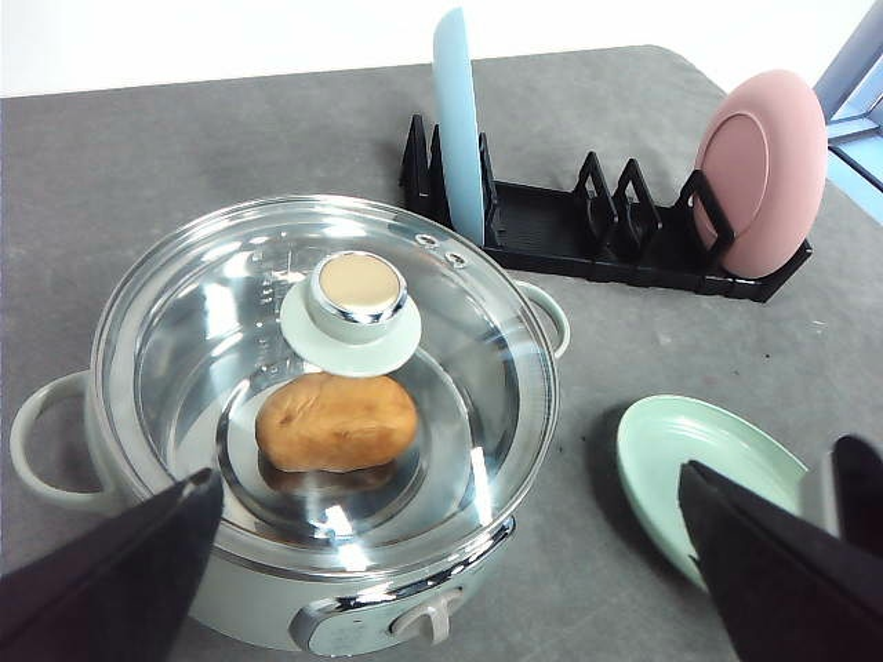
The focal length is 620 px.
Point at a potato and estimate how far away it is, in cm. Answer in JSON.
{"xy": [334, 421], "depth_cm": 35.8}
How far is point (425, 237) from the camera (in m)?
0.404
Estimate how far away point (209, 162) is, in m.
0.610
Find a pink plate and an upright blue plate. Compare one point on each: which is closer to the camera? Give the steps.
Pink plate: at (766, 173), depth ≈ 56.6 cm
Upright blue plate: at (457, 124), depth ≈ 46.9 cm
Depths: 46.9 < 56.6
Answer: upright blue plate
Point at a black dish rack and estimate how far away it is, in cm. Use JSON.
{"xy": [580, 228], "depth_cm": 67.5}
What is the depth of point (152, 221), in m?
0.546
